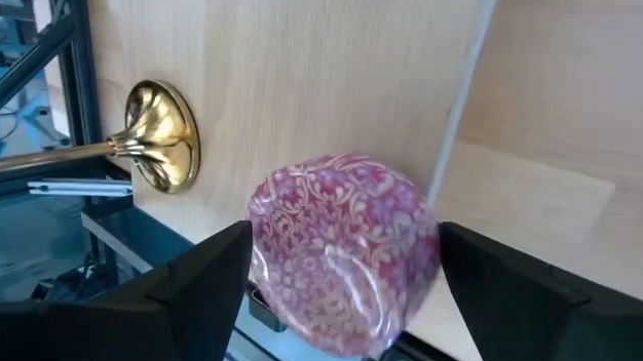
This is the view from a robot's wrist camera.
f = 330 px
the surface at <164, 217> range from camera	0.218m.
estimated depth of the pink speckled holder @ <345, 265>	0.094m.
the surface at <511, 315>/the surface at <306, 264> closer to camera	The surface at <511, 315>.
